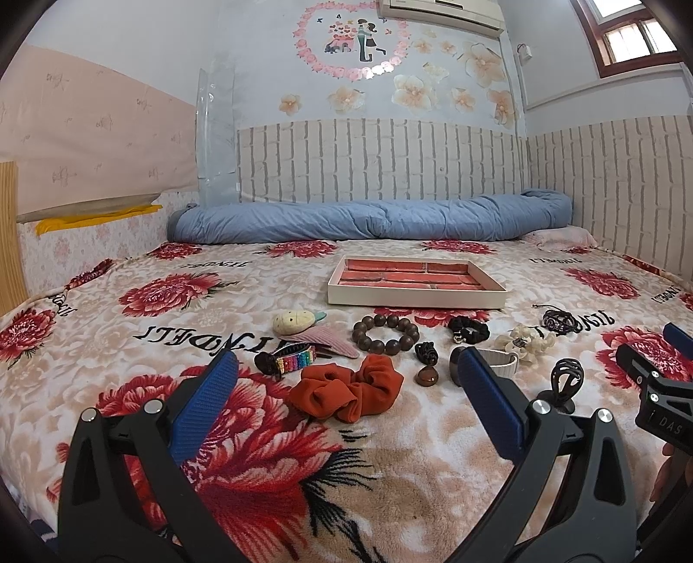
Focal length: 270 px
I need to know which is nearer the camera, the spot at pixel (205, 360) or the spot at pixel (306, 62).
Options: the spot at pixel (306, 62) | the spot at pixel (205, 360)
the spot at pixel (205, 360)
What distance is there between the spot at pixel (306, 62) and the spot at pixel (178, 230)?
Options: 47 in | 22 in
47 in
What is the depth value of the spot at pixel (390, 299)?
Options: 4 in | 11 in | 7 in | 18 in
18 in
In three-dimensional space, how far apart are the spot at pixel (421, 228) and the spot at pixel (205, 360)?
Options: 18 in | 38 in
38 in
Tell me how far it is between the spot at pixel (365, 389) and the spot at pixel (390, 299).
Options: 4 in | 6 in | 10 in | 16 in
10 in
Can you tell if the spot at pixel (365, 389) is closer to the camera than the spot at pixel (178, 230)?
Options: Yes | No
Yes
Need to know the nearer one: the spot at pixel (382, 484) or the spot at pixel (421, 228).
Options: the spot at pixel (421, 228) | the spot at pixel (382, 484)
the spot at pixel (382, 484)
